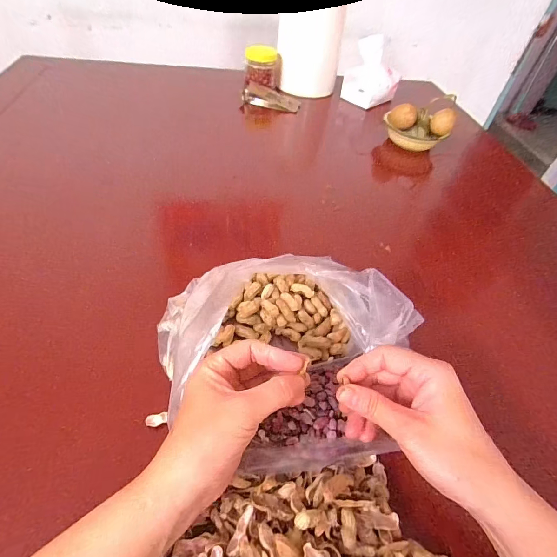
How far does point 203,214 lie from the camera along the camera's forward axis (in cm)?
84.6

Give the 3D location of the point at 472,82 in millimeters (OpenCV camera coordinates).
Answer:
(813, -819, 1377)

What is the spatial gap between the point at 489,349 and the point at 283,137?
741 millimetres

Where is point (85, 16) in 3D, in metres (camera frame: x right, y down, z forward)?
(-0.682, -0.929, 1.164)

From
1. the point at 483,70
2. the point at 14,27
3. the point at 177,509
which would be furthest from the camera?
the point at 483,70

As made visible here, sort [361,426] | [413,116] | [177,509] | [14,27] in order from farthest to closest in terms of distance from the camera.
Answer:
[14,27] > [413,116] > [361,426] > [177,509]

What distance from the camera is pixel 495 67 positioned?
134.4 centimetres

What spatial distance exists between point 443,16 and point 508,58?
35.8 centimetres

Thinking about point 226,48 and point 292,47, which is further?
point 226,48

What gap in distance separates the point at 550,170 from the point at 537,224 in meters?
1.98

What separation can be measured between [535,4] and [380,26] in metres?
0.56

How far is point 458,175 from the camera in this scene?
2.826ft

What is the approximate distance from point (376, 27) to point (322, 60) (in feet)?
2.25

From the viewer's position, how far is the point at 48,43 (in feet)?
3.99

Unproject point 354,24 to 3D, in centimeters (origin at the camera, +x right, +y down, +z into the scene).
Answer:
(29.5, -97.8, 126.9)

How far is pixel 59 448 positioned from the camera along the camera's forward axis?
26.78 inches

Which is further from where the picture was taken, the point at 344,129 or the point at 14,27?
the point at 14,27

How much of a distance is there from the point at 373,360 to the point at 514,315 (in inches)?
24.33

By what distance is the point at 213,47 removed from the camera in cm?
127.3

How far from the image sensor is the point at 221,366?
0.25 m

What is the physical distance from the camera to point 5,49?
121.9 centimetres

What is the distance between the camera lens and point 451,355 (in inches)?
32.76

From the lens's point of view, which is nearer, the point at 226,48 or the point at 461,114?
the point at 461,114
